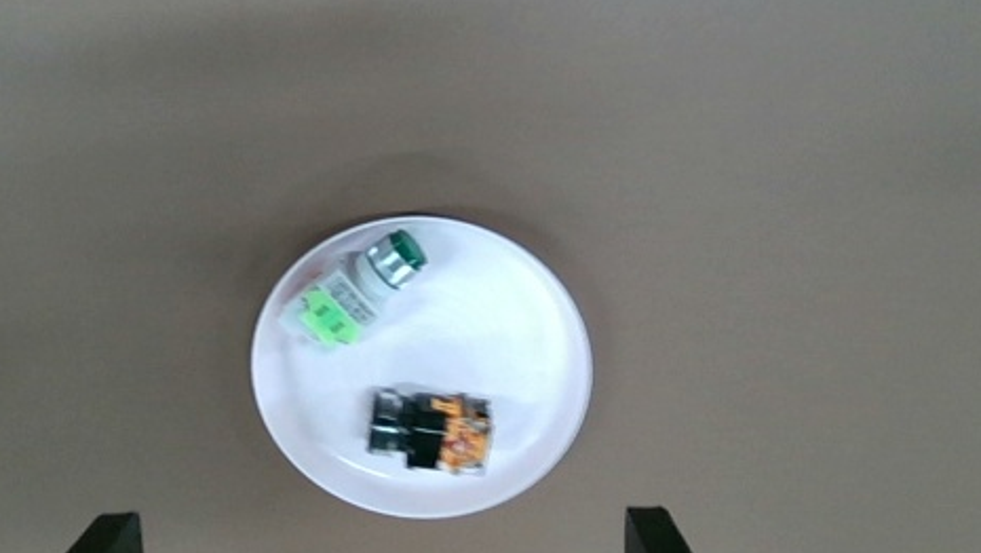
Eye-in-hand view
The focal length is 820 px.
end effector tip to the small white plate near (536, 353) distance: 30.1 cm.
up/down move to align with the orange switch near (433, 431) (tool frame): 8.4 cm down.
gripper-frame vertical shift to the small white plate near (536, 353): 4.5 cm down.
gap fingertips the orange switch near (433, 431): 28.6 cm.
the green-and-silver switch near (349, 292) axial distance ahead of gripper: 25.8 cm.
